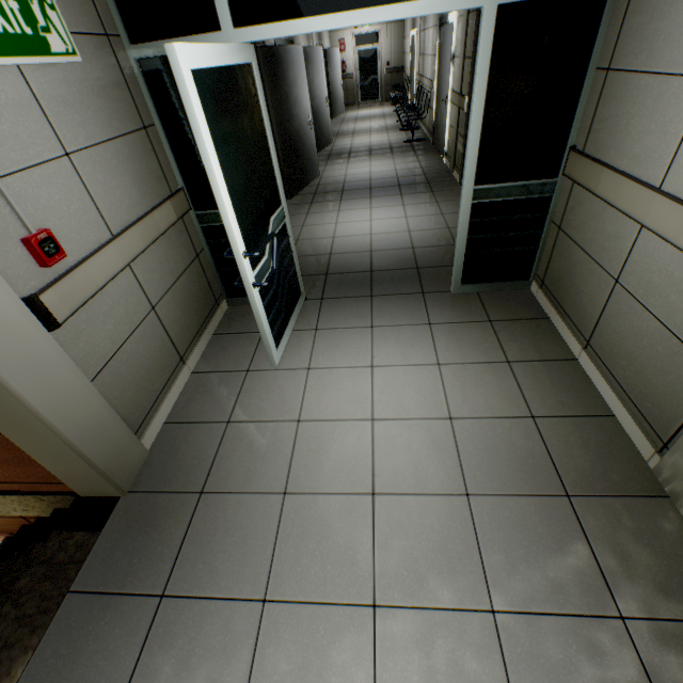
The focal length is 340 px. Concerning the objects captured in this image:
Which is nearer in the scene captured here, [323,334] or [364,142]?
[323,334]

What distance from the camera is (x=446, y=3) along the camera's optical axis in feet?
6.61

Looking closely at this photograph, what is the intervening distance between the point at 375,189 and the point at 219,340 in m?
4.27

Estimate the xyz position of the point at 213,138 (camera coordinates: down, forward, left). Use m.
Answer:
(-1.09, 1.84, 0.69)

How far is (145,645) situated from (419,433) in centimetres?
167

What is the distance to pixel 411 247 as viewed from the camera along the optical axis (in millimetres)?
4125

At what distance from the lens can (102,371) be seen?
1951 millimetres

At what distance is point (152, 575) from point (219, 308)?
88.0 inches

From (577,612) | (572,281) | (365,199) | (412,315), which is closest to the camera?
(577,612)

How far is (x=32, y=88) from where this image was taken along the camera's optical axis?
162 centimetres

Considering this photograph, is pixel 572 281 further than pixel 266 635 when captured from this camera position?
Yes

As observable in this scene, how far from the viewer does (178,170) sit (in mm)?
2723

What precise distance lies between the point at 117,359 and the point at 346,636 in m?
1.89

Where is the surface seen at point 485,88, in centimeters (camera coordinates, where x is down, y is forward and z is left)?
(-167, 226, -95)

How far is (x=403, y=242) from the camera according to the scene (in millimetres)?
4238

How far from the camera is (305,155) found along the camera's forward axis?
20.6ft

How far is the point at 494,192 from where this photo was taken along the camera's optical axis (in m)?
2.69

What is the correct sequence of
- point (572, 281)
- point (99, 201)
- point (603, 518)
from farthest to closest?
point (572, 281)
point (99, 201)
point (603, 518)

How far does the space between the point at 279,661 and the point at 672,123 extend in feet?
9.79

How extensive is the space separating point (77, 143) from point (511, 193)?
2891mm

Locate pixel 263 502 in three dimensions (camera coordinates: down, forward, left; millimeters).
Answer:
(901, 1915, 440)

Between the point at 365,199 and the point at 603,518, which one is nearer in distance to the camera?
the point at 603,518

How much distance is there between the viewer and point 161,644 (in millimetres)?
1482
